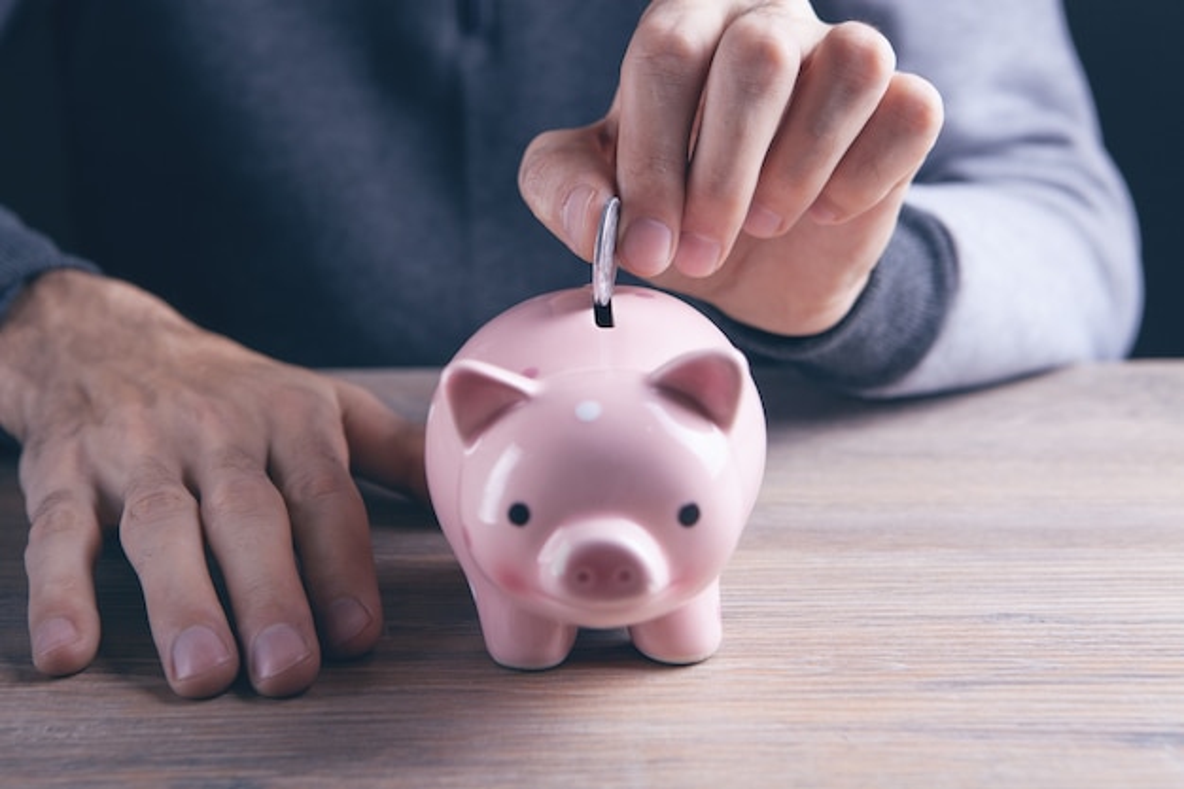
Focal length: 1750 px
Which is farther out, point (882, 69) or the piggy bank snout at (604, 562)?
point (882, 69)
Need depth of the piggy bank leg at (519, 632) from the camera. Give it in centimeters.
47.4
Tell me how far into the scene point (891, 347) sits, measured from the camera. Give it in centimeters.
65.6
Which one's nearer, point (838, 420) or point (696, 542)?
point (696, 542)
